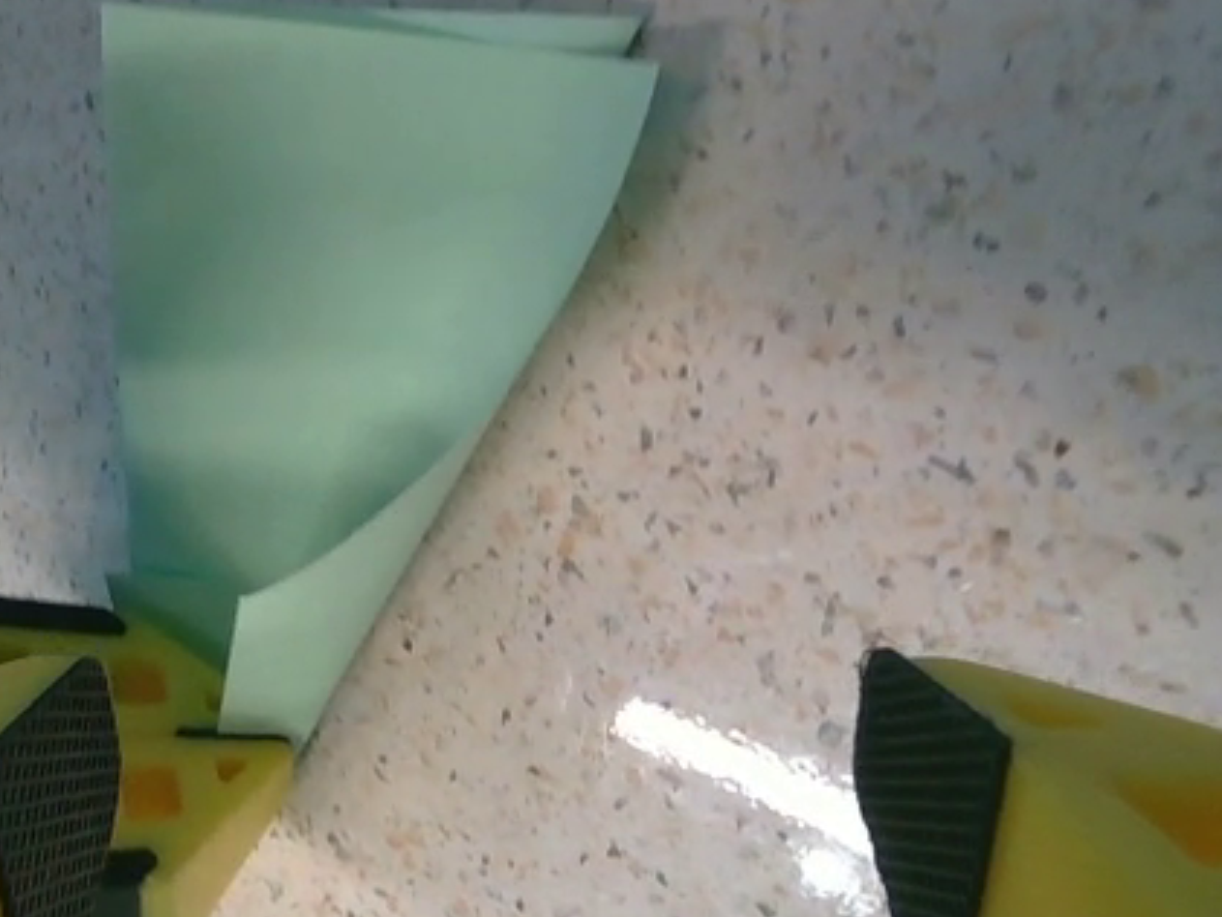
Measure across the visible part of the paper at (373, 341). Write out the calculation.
Actual span ≈ 10.4 cm
Edge pixels: (367, 632), (380, 11)
Span in the image = √((380 − 367)² + (632 − 11)²) = 621 px
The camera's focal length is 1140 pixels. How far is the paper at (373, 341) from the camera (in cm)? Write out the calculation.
Distance = focal length × actual span / span in the image = 1140 × 10.4 / 621 = 19.1 cm
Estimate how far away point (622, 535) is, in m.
0.164
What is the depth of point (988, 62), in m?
0.130
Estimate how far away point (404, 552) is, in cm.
18.7
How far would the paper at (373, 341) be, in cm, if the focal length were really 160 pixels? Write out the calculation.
Distance = focal length × actual span / span in the image = 160 × 10.4 / 621 = 2.7 cm
